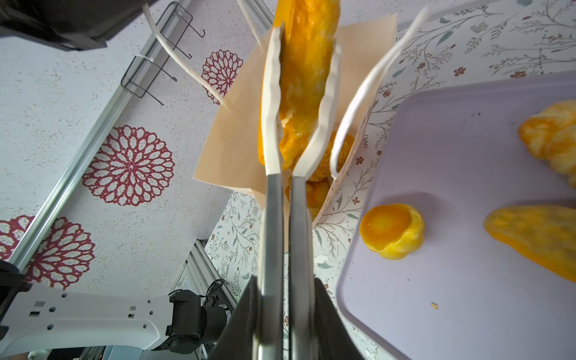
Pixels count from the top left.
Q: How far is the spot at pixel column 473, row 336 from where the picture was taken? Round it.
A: 22 cm
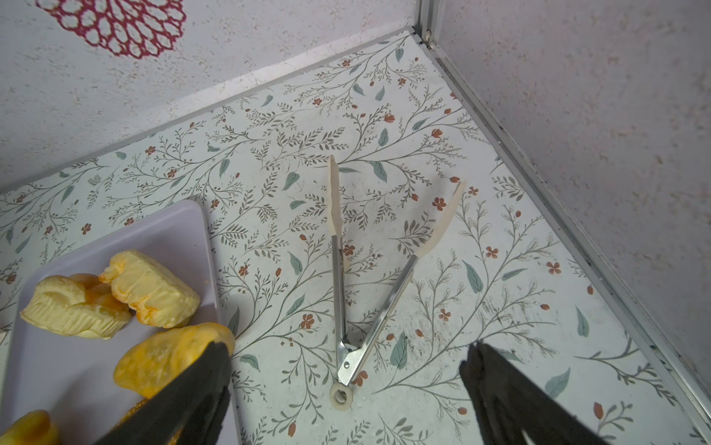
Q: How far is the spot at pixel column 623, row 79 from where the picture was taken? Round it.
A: 24 cm
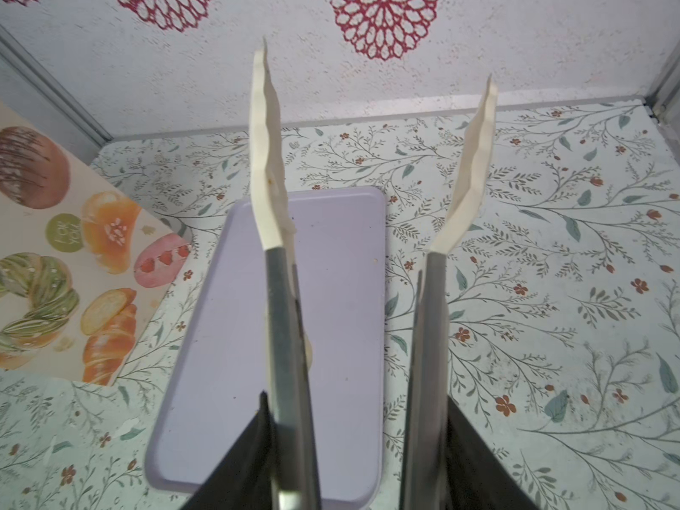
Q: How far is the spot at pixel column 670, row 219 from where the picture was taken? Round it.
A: 33 cm
